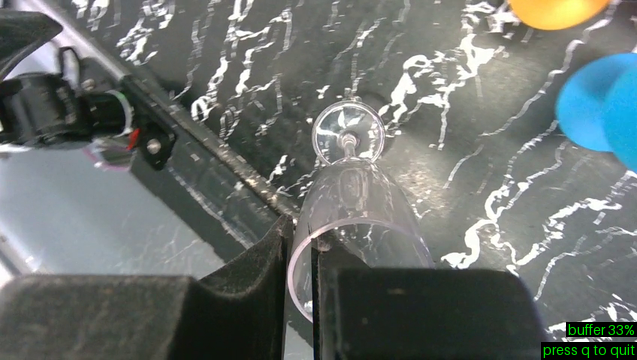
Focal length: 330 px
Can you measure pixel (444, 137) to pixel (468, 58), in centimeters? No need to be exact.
7 cm
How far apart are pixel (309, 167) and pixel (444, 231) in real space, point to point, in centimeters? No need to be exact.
16 cm
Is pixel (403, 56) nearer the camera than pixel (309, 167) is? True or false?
True
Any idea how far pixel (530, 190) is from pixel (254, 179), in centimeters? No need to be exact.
30 cm
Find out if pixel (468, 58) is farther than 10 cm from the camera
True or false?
True
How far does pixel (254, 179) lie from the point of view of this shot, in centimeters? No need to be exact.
42 cm
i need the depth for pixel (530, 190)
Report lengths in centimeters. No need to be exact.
29 cm
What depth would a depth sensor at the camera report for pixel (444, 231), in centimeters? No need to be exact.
33 cm
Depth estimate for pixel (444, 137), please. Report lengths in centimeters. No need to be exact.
31 cm
